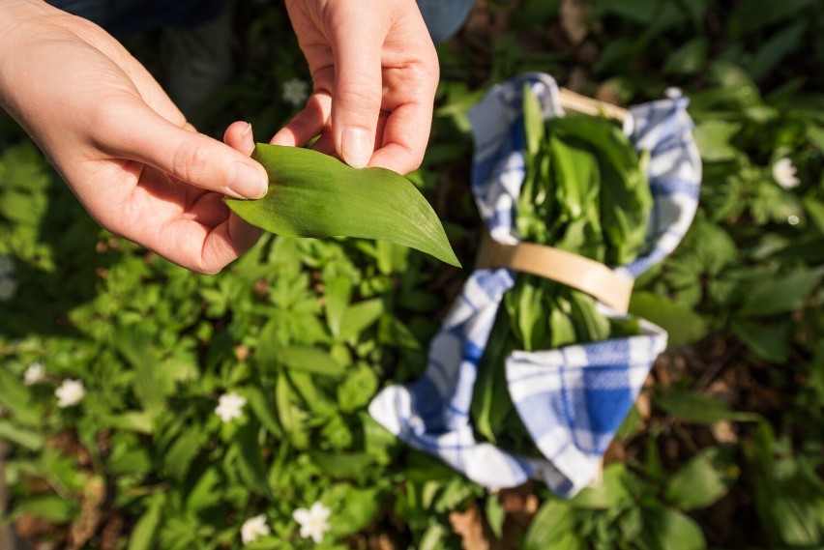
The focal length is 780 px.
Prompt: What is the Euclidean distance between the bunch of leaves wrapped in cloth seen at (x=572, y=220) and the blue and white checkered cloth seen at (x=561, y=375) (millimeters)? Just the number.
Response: 117

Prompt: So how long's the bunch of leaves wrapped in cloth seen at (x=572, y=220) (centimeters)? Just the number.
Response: 26.2

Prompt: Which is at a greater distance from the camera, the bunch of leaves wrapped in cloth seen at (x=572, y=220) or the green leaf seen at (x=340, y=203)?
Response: bunch of leaves wrapped in cloth

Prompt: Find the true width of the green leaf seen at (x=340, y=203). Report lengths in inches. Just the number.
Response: 1.4

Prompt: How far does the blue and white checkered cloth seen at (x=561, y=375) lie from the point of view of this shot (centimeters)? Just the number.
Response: 57.1

